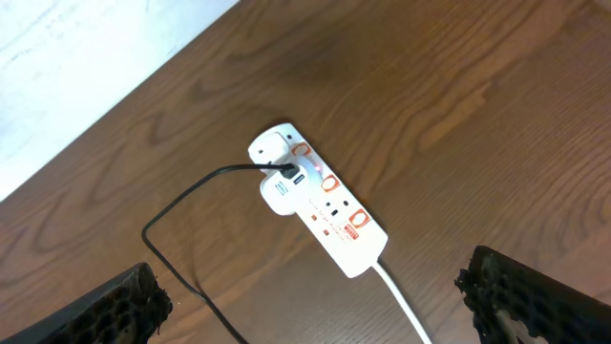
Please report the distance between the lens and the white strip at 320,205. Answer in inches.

Around 14.7 in

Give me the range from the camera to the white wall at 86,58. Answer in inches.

Around 15.7 in

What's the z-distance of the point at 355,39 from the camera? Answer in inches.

Around 16.9 in

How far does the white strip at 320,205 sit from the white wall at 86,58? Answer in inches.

Around 14.1 in

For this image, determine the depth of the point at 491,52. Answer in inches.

Around 15.4 in

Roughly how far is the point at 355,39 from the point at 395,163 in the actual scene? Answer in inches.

Around 7.2 in

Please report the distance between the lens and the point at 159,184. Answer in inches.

Around 17.5 in

